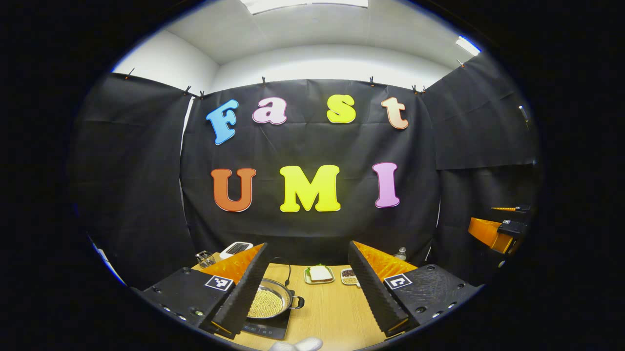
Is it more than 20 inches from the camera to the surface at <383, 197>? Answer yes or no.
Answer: Yes
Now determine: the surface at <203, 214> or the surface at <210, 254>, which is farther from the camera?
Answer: The surface at <203, 214>
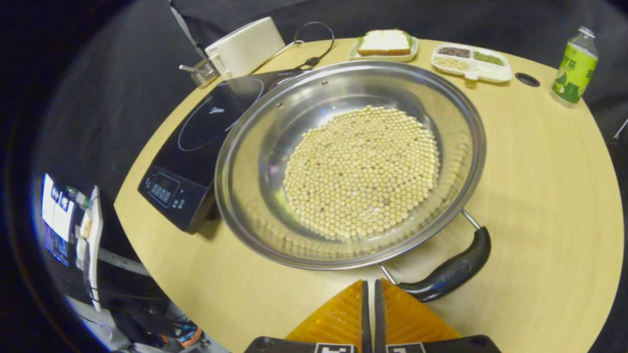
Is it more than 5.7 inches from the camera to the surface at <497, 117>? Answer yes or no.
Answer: Yes
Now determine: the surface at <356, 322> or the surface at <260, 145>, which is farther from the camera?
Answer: The surface at <260, 145>
